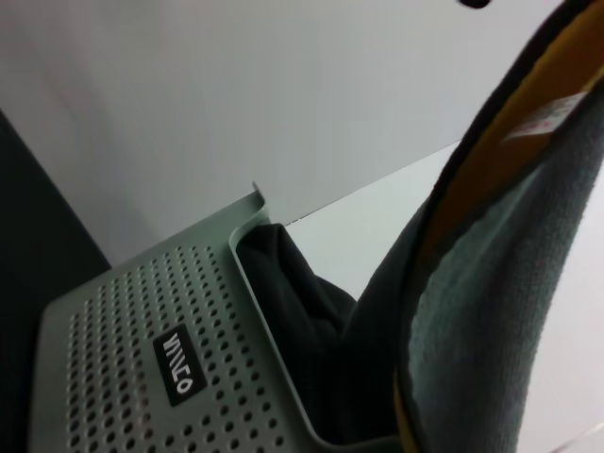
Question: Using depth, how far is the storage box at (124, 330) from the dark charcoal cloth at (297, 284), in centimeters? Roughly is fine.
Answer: 12 cm or so.

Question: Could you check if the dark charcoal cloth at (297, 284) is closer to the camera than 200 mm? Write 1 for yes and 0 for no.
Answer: 0

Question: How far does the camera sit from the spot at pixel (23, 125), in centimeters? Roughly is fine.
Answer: Estimated at 54 cm.

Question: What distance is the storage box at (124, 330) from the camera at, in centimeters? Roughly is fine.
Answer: The storage box at (124, 330) sits about 37 cm away.

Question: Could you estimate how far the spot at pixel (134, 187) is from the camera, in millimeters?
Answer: 611 mm from the camera.

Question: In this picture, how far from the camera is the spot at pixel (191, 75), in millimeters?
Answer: Maybe 585 mm.

